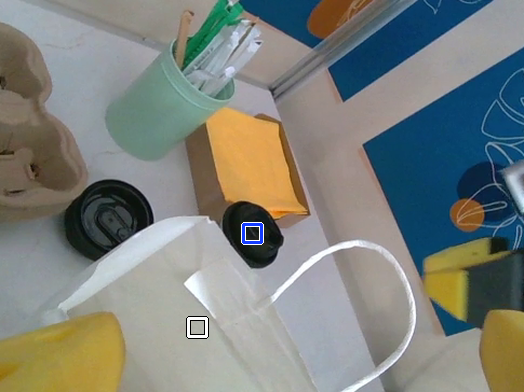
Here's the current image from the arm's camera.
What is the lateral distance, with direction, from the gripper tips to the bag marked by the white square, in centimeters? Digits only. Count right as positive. -7.3
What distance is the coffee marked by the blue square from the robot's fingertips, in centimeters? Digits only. 42.8
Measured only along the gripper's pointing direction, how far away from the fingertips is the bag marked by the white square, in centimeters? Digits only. 15.8
